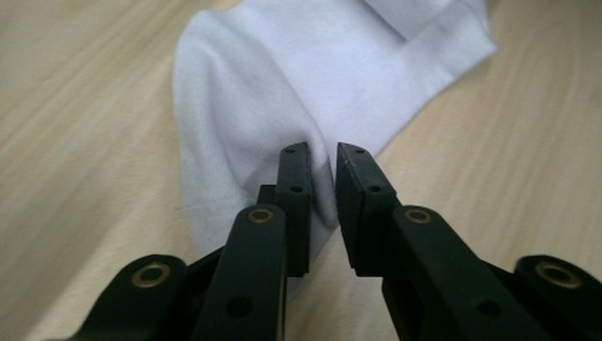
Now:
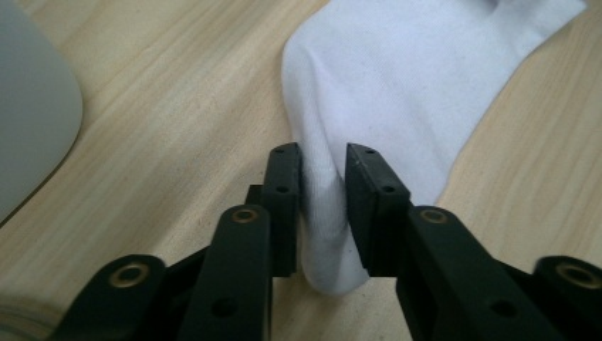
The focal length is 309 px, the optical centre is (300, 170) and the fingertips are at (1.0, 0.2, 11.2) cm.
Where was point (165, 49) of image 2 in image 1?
[68, 80]
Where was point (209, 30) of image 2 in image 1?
[119, 57]
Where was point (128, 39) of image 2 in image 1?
[25, 71]
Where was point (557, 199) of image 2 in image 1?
[495, 213]
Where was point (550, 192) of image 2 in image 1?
[487, 207]
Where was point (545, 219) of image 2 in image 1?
[484, 235]
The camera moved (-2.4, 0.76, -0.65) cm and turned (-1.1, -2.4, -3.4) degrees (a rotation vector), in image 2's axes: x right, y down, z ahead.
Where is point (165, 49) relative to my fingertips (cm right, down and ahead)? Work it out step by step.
Match in image 1: (68, 80)
Lens distortion: small
With the camera's turn undone = (68, 80) rotated by (1.1, 2.4, 3.4) degrees = (92, 63)
Shift in x = 92 - 165 = -73 px
Pixels from centre = 92 - 300 = -208 px
Depth = (focal length · move right - pixels from centre · move ahead) / shift = (309 · (-2.4) - (-208) · (-0.65)) / (-73) = (-741.6 - 135.2) / (-73) = -876.8 / (-73) = 12.0 cm
Right of the camera = (x - centre x) · depth / focal length = (165 - 300) · 12.0 / 309 = -5.2 cm
Down from the camera = (y - centre y) · depth / focal length = (49 - 170) · 12.0 / 309 = -4.7 cm
Offset = (right, down, depth) - fingertips = (-5.2, -4.7, 12.0) - (1.0, 0.2, 11.2) = (-6.2, -4.9, 0.8) cm
Is that point where the fingertips would close? no
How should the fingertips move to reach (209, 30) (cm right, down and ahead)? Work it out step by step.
Match in image 1: (119, 57)
Lens distortion: small
With the camera's turn undone = (119, 57) rotated by (1.1, 2.4, 3.4) degrees = (142, 43)
Shift in x = 142 - 209 = -67 px
Pixels from centre = 142 - 300 = -158 px
Depth = (focal length · move right - pixels from centre · move ahead) / shift = (309 · (-2.4) - (-158) · (-0.65)) / (-67) = (-741.6 - 102.7) / (-67) = -844.3 / (-67) = 12.6 cm
Right of the camera = (x - centre x) · depth / focal length = (209 - 300) · 12.6 / 309 = -3.7 cm
Down from the camera = (y - centre y) · depth / focal length = (30 - 170) · 12.6 / 309 = -5.7 cm
Offset = (right, down, depth) - fingertips = (-3.7, -5.7, 12.6) - (1.0, 0.2, 11.2) = (-4.7, -5.9, 1.4) cm
Is that point where the fingertips would close? no
